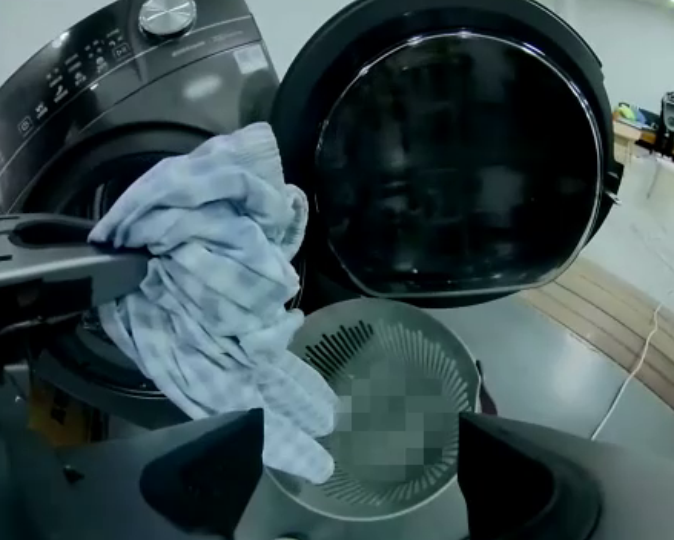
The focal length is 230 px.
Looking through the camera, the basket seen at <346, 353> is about 20.0 inches away.
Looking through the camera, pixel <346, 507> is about 8.4 inches away.
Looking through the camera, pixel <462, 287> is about 11.9 inches away.
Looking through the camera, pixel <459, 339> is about 11.1 inches away.
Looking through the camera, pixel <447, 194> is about 9.8 inches away.
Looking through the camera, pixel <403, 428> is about 17.9 inches away.
